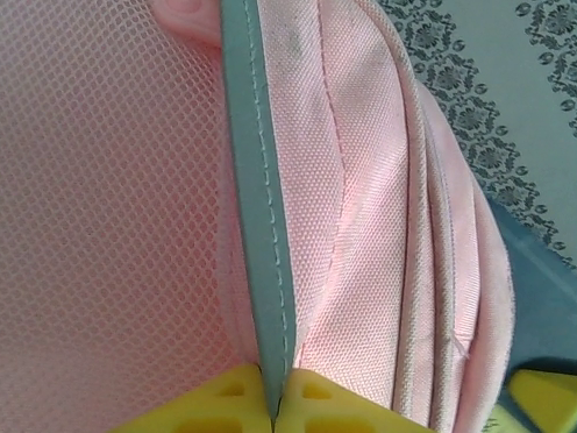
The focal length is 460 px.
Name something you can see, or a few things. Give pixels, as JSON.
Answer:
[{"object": "student bag", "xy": [371, 177]}, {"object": "trim strip", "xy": [255, 177]}]

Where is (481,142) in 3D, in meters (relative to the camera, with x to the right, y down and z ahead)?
(0.252, -0.097, 0.610)

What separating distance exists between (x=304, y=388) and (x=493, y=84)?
57.6cm

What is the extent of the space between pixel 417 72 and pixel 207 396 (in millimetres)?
606

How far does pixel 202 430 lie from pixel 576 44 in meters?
0.579

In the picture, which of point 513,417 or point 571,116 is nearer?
point 513,417

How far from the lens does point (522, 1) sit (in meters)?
0.508

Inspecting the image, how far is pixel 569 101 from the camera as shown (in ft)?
1.743

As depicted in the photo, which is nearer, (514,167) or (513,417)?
(513,417)

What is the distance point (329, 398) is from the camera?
0.077 meters

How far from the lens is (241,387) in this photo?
80 mm

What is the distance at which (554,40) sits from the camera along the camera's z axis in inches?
20.05

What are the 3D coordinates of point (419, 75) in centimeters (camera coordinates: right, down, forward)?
(17.2, -18.6, 61.1)

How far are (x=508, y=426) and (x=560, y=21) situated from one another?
43.1cm

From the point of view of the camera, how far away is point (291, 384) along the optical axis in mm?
82

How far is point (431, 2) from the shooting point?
1.837ft

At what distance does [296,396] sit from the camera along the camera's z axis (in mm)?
78
